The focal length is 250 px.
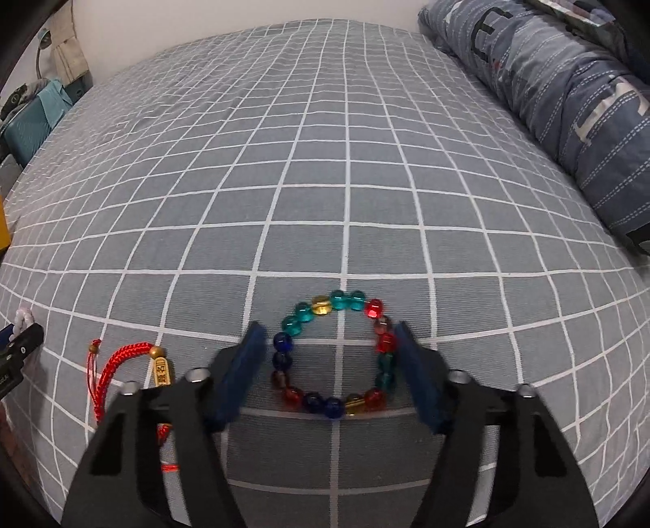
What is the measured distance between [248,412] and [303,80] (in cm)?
44.2

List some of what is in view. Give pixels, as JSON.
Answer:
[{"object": "coloured glass bead bracelet", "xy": [333, 353]}, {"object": "red cord bracelet", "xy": [122, 366]}]

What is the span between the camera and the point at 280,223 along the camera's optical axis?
6.07 inches

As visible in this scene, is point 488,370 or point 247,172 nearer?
point 488,370

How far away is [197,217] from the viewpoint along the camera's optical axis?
0.157 meters

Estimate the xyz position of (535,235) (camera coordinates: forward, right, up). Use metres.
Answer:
(0.153, 0.166, 0.023)

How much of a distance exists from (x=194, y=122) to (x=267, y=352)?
31.4cm

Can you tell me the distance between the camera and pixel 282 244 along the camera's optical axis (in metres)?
0.145

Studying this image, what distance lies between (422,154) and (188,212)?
0.206m

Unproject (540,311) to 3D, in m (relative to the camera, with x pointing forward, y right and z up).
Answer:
(0.116, 0.133, -0.030)

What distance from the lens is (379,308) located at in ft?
0.398

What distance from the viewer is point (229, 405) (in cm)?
6.4

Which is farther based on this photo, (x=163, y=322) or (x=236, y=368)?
(x=163, y=322)

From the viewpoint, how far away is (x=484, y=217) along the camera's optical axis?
0.532 ft

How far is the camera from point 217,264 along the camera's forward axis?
0.445 ft

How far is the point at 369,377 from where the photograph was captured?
104 millimetres

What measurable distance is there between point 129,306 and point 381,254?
0.522ft
